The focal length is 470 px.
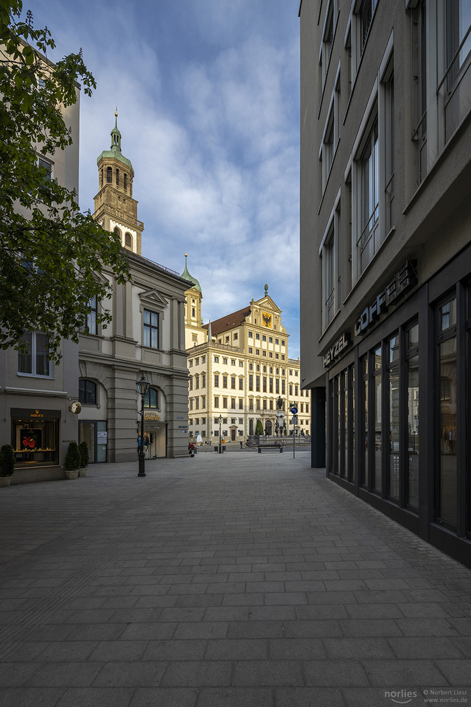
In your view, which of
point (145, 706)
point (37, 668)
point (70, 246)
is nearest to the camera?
point (145, 706)

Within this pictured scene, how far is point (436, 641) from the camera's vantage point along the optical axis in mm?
3777

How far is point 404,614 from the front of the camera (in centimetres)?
434

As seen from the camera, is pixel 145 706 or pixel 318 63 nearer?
pixel 145 706

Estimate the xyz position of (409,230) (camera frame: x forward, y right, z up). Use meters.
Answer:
(6.97, 2.58, 1.82)

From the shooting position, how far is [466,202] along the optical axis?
18.8 ft

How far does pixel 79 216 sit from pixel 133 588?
6.82 m

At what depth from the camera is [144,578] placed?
18.5 ft

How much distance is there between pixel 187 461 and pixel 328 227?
17691 millimetres

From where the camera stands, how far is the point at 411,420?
26.0 ft

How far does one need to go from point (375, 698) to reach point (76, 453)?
1692 cm

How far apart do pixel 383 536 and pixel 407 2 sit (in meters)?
8.36

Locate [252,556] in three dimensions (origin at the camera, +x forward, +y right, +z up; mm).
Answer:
(6504, 230, -2796)

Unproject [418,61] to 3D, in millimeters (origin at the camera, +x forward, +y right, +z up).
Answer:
(7312, 2849, 4534)

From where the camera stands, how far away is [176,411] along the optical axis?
102 ft

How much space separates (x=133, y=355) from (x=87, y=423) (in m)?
4.95

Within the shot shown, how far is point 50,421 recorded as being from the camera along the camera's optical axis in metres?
18.2

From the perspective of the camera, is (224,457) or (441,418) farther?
(224,457)

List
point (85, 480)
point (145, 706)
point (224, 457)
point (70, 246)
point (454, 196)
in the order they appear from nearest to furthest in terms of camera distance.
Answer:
1. point (145, 706)
2. point (454, 196)
3. point (70, 246)
4. point (85, 480)
5. point (224, 457)

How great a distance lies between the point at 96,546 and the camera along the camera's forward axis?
721 cm

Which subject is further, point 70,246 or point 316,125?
point 316,125

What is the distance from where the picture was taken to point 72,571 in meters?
5.98

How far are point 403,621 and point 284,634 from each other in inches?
42.8
